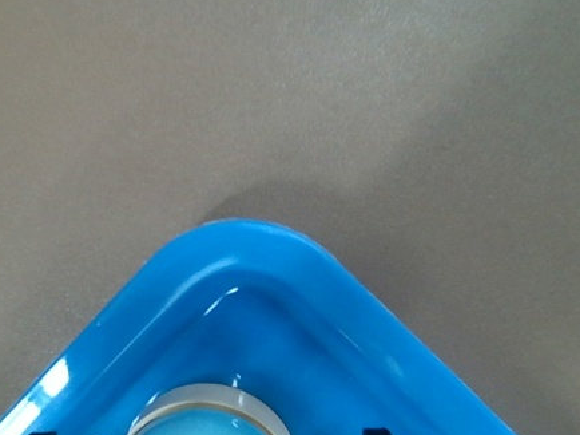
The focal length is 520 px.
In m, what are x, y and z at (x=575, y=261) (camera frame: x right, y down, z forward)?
(0.095, 0.015, 0.181)

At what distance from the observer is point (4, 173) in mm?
175

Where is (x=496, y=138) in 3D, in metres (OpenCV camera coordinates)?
(0.067, -0.026, 0.178)

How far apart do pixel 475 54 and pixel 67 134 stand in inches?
5.45

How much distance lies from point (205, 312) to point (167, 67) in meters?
0.084

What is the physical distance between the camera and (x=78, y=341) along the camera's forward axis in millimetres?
143

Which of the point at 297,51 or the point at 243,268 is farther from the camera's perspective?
the point at 297,51

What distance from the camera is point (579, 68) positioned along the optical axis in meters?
0.177

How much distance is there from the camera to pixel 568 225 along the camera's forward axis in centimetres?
18.0

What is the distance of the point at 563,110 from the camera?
17.8cm

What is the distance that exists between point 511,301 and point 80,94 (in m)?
0.163

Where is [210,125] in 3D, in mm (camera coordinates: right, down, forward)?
(-27, -31, 176)

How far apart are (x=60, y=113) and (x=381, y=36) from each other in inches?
4.36

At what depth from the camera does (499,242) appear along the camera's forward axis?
0.180 metres

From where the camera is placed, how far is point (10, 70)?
173 millimetres

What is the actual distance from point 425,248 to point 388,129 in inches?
1.65

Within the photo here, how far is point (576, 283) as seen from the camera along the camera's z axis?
0.182 metres

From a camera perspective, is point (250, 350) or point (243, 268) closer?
point (243, 268)

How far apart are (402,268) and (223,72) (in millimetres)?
90

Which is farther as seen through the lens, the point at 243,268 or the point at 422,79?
the point at 422,79

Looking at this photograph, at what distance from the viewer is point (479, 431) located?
0.152 metres
